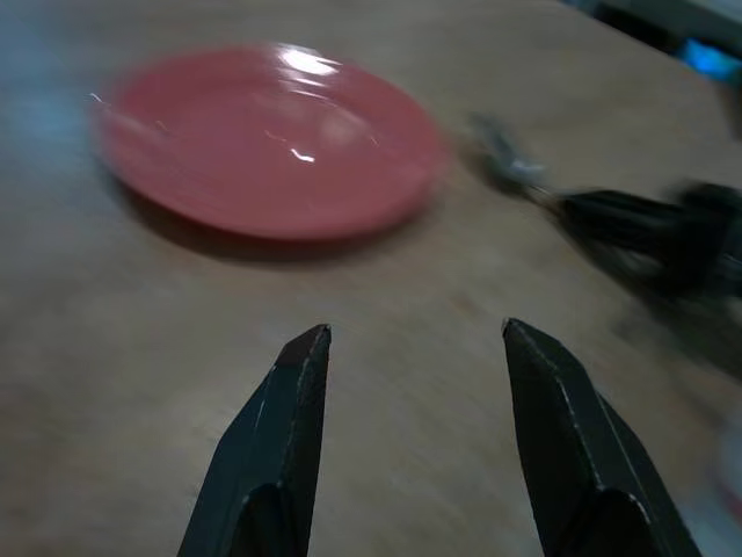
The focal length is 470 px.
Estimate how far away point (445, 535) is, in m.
0.15
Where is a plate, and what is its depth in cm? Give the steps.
Position in the image: (274, 142)
Endpoints: (101, 142), (441, 142)
Apparent size = 441 - 101 = 340 px
Physical size ~ 20.5 cm
Distance = focal length * physical size / apparent size = 470 * 20.5 / 340 = 28.3 cm
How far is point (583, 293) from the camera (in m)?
0.26
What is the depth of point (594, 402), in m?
0.08
